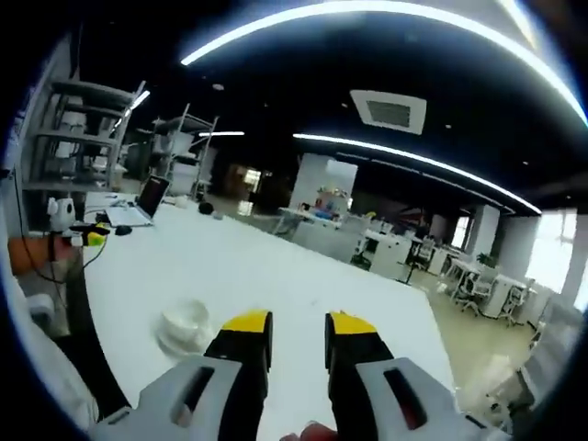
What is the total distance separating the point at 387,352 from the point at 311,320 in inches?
19.59

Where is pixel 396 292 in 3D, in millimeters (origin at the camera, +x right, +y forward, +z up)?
(491, 840, -354)

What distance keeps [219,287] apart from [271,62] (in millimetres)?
2643

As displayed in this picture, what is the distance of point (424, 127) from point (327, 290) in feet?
9.510

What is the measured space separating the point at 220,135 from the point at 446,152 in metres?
5.984

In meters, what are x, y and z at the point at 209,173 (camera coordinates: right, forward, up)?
(-2.792, 5.544, 1.546)

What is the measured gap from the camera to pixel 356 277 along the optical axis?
0.953m

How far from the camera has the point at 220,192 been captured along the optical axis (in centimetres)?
559.1

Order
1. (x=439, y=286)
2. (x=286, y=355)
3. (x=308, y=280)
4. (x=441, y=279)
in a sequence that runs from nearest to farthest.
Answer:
(x=286, y=355) < (x=308, y=280) < (x=439, y=286) < (x=441, y=279)

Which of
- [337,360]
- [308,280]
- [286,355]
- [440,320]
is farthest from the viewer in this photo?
[440,320]

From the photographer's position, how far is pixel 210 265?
2.165 ft

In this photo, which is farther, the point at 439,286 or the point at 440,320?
the point at 439,286

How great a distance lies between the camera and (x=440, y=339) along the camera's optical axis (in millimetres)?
446

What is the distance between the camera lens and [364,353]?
2.59 inches

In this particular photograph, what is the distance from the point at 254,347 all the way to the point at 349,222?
315.0cm

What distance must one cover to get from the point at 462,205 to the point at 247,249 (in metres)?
6.135

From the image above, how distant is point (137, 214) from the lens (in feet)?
2.766

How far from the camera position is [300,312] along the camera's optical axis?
0.535 m

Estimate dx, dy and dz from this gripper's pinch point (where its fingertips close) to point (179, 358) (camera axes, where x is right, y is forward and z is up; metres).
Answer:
(-0.230, 0.112, -0.196)

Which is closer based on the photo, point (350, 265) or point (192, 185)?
point (350, 265)

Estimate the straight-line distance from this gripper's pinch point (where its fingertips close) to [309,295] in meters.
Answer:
0.565

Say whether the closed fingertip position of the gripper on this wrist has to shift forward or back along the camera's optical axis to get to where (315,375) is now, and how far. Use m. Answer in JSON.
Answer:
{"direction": "forward", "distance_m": 0.173}

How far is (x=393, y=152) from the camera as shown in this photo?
3677 millimetres

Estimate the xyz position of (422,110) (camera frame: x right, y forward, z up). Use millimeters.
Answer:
(1460, 1668, 1318)

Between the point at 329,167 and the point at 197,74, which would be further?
the point at 329,167

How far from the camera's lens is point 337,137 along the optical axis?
3.951 metres

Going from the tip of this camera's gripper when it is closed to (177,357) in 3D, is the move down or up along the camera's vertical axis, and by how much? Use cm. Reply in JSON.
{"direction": "down", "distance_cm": 19.5}
